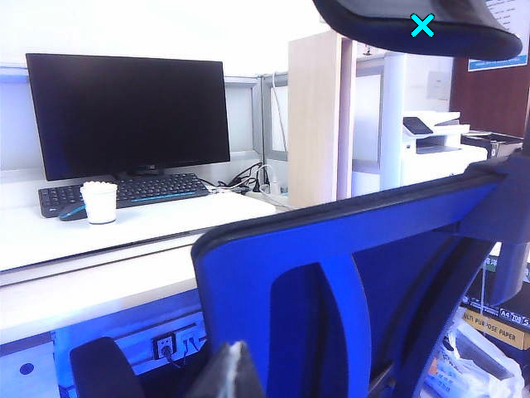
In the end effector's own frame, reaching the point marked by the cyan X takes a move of 4.9 in right, 2.2 in up and 10.2 in forward.
